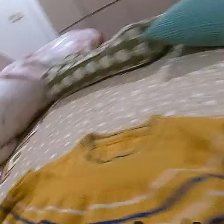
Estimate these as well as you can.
<question>Judging by depth only, is the sweater seen at (170,211) nearer to the viewer than the spot at pixel (112,16)? (yes/no)</question>
<answer>Yes.</answer>
<question>Is the distance from the camera to the spot at pixel (217,82) greater than the distance to the spot at pixel (204,167)? (yes/no)</question>
<answer>Yes.</answer>
<question>Estimate depth: the spot at pixel (169,143).</question>
<answer>0.224 m.</answer>
<question>Report the depth value at the spot at pixel (221,73).</question>
<answer>0.342 m.</answer>
<question>What's the camera depth reading for the spot at pixel (197,206)?</question>
<answer>0.141 m.</answer>
<question>Please report the distance between the lens and the spot at pixel (139,195).</question>
<answer>0.191 m.</answer>
